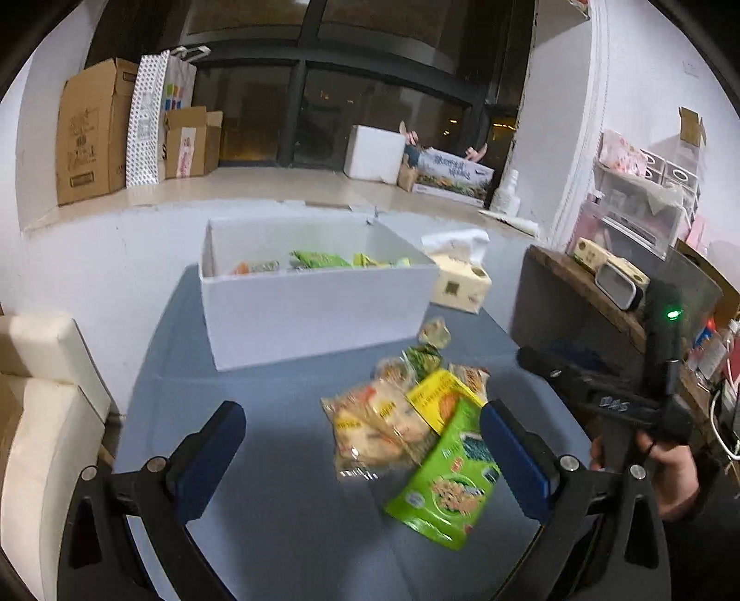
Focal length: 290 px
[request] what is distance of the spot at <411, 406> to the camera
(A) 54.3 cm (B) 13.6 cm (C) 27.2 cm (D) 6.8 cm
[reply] C
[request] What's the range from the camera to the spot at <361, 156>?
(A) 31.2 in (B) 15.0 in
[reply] A
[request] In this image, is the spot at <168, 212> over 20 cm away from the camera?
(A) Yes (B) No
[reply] A
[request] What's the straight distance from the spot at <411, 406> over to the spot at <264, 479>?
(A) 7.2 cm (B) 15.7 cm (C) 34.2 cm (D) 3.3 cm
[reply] B
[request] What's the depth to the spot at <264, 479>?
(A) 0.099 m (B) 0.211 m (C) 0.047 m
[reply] B
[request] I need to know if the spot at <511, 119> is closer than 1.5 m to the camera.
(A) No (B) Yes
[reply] B
